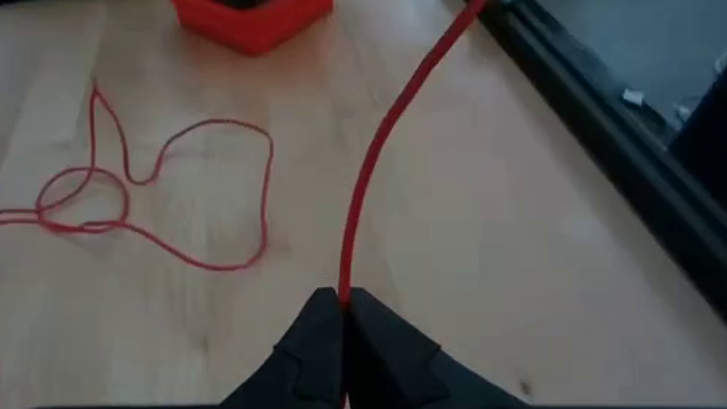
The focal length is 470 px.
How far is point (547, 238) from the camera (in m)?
0.229
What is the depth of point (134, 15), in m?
0.412
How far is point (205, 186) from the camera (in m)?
0.269
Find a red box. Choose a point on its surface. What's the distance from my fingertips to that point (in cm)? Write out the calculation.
Where the fingertips would meet: at (342, 309), depth ≈ 10.9 cm
Red box: at (245, 3), depth ≈ 31.5 cm
Forward = object depth − fingertip depth = 31.5 − 10.9 = 20.6 cm
Right of the fingertips ≈ -4.5 cm
Down from the fingertips ≈ -16.9 cm
Straight-line distance = √(forward² + right² + down²) = √(20.6² + (-4.5)² + (-16.9)²) = 27.0 cm
